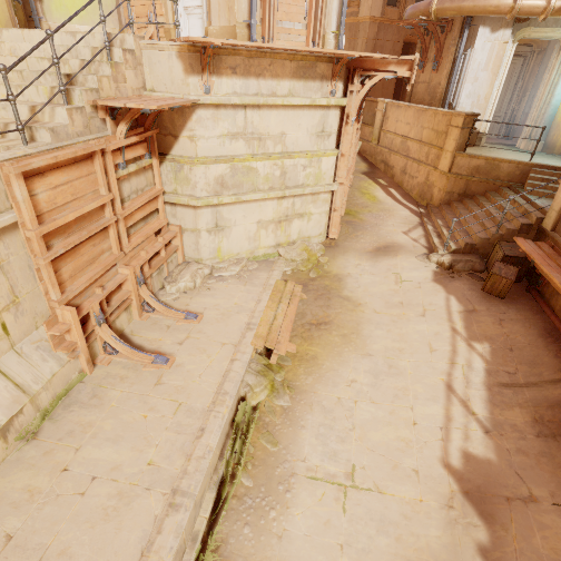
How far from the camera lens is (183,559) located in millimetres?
4395

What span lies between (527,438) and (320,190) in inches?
291

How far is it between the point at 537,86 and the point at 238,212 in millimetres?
12936

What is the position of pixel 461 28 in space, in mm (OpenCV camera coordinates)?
(5970, -8293, 12216)

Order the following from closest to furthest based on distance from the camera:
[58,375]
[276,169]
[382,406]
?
[58,375]
[382,406]
[276,169]

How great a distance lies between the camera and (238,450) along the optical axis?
5780mm

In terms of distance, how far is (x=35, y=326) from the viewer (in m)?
5.54

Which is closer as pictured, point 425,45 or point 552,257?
point 552,257

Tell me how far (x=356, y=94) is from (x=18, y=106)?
24.6 ft

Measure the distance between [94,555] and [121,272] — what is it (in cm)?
471

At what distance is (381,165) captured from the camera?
54.9 ft

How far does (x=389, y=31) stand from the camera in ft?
66.1

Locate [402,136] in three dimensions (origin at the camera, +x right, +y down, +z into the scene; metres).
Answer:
(4.99, -5.87, 14.94)

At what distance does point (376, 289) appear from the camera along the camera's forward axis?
9.56 metres

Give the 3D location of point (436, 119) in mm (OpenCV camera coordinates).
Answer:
(5567, -5696, 13016)

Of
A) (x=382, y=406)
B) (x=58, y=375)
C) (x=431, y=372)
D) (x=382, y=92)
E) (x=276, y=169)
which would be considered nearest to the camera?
(x=58, y=375)

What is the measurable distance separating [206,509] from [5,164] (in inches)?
211

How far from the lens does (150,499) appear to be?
4415mm

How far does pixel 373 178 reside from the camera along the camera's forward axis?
15813 millimetres

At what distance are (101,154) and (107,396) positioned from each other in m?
4.25

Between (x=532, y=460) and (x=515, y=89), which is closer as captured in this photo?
(x=532, y=460)

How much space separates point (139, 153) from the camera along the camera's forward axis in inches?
300

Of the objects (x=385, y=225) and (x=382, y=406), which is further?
(x=385, y=225)
